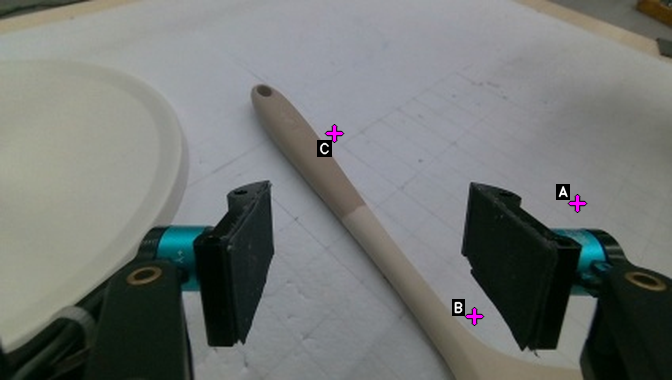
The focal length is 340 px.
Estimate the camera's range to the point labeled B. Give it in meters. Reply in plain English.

Judging by eye, the point labeled B is 0.155 m from the camera.

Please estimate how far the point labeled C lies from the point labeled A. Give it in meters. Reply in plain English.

The 3D distance between the point labeled C and the point labeled A comes to 0.155 m.

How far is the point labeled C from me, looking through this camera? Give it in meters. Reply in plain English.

From the lens, the point labeled C is about 0.224 m away.

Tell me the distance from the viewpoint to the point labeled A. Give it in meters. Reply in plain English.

Measured from the camera, the point labeled A is 0.205 m away.

